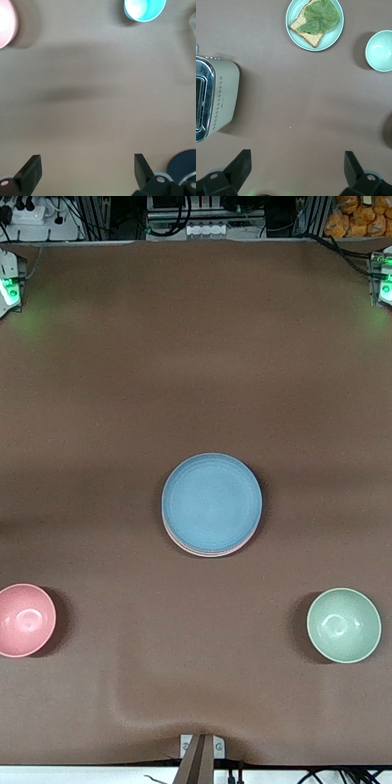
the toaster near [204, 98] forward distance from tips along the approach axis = 0.28 m
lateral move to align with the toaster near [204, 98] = left by 0.28 m
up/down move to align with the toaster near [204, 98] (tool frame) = up by 0.04 m
